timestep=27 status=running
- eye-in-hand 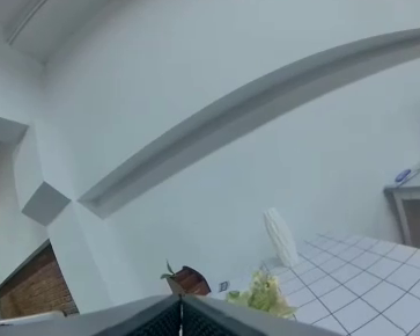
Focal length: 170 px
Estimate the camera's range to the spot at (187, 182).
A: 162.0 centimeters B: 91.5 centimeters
B

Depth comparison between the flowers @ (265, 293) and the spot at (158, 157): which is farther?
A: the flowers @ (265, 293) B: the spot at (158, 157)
B

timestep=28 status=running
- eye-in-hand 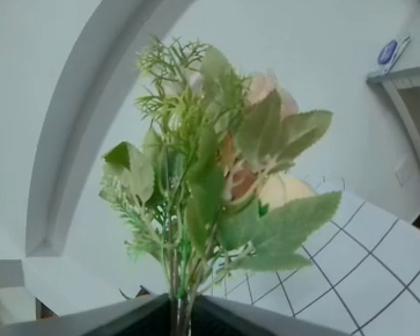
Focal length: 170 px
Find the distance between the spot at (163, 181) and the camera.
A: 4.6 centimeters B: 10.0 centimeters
B

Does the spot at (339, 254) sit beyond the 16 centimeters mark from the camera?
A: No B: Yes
B

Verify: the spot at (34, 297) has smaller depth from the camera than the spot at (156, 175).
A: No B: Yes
A

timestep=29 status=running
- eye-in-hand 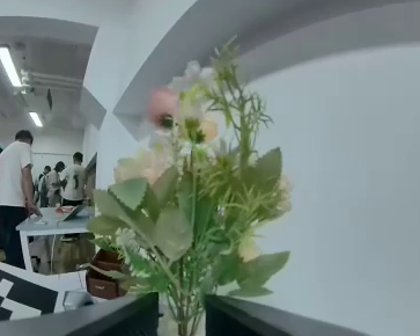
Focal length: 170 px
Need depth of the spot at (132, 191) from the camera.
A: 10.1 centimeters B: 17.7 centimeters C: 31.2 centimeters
A

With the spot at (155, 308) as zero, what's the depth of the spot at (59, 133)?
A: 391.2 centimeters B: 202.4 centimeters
A

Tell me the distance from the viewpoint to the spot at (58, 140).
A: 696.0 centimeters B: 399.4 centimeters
B

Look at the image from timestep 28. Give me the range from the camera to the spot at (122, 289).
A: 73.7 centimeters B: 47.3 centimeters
A

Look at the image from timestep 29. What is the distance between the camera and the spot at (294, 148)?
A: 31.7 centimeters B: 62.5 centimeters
A

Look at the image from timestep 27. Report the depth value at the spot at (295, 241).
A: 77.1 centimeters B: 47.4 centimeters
A

